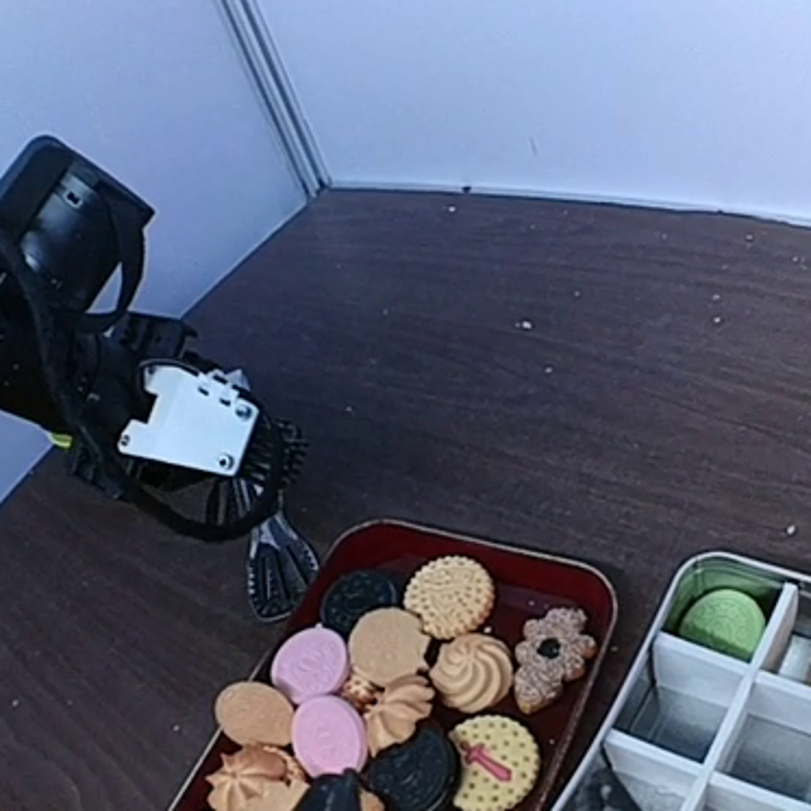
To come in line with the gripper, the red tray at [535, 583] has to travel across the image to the left.
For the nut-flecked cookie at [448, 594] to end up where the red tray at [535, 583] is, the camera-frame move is 4.5 cm right, 0.6 cm up and 0.2 cm back.
